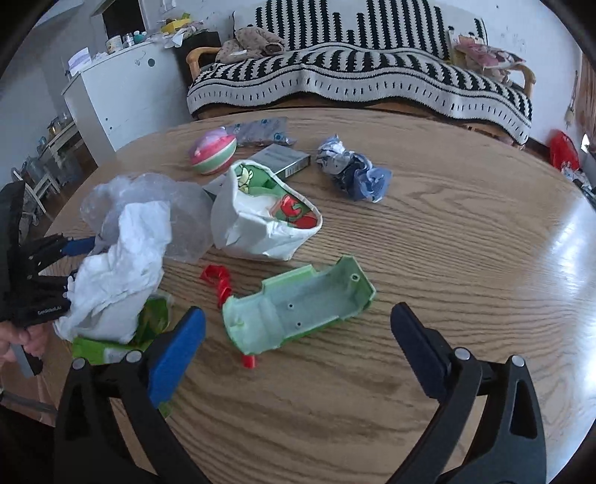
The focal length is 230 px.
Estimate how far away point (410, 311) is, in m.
0.091
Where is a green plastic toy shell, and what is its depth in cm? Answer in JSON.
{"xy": [301, 302], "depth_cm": 12.8}
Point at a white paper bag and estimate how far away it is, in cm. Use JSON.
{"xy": [260, 223], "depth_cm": 11.0}
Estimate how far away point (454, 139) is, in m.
0.242
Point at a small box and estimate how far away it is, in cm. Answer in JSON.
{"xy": [287, 160], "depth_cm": 21.3}
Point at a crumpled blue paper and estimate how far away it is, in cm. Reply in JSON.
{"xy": [354, 171], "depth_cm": 16.7}
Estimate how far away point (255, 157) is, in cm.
22.5
